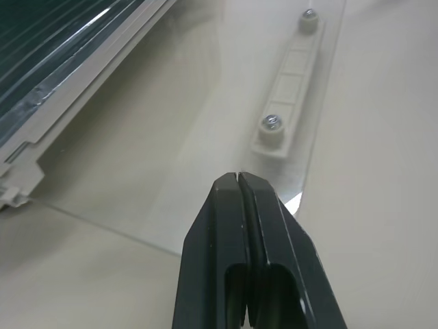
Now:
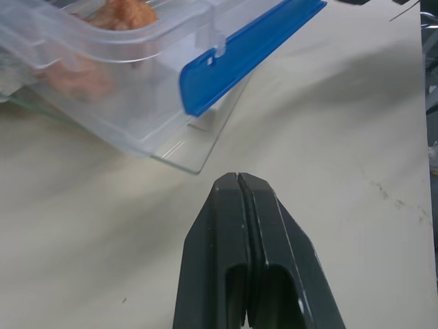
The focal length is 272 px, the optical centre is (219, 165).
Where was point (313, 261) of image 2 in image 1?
on the gripper
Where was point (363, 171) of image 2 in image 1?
out of view
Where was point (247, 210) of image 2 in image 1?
on the gripper
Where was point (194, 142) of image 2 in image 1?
hidden
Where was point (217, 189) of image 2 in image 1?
on the gripper
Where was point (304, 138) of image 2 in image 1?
[408, 183]
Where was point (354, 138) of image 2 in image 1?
out of view
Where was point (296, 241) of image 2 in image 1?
on the gripper
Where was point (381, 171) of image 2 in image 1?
out of view
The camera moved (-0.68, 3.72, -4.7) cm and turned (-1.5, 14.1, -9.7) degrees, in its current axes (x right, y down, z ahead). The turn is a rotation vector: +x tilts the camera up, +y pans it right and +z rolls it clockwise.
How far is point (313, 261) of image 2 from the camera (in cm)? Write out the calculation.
In image 1: it moves with the camera, so can't triangulate
Depth ≈ 6.0 cm
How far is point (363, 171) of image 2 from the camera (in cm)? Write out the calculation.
In image 1: out of view, so can't triangulate
Depth ≈ 18.1 cm
